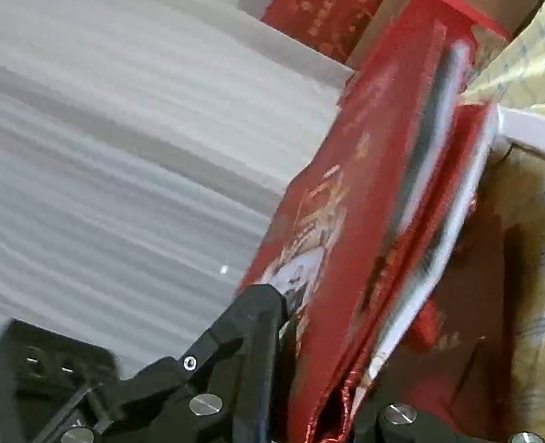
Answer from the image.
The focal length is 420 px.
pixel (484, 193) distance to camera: 33.3 cm.
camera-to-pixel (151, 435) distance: 7.1 cm.
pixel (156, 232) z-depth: 70.4 cm.
